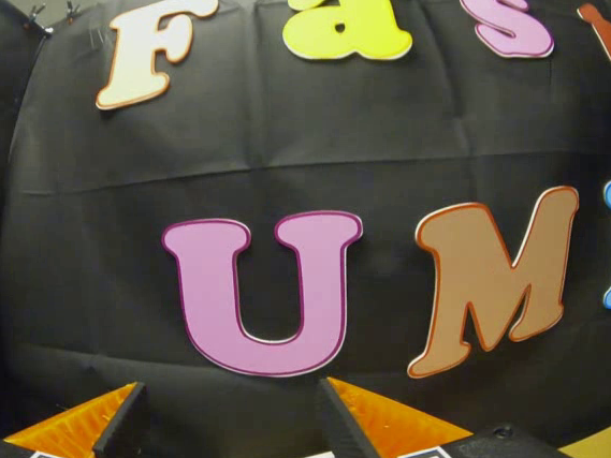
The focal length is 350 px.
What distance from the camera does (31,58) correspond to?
52.8 cm

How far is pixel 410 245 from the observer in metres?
0.48

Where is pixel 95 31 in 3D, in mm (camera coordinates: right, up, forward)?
(-463, 533, 550)

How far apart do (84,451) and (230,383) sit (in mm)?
485

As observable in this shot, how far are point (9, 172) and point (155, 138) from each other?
0.38m

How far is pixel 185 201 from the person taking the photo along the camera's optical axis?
0.52 m

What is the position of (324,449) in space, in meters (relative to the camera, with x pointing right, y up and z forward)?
(0.063, -0.466, 0.510)

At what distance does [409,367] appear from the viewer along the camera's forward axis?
1.568 ft

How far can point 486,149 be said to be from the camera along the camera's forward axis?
46.7 cm

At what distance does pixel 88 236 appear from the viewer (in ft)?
1.73

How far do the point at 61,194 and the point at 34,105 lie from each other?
28.1 centimetres

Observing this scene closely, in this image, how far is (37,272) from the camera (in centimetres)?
51.7

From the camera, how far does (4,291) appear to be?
0.49 meters

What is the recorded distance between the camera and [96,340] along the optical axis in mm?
521

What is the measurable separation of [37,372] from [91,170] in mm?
516

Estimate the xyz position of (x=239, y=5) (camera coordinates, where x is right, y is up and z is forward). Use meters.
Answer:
(-0.103, 0.503, 0.528)

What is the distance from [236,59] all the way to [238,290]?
45.0 centimetres

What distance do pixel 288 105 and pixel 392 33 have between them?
25.1cm
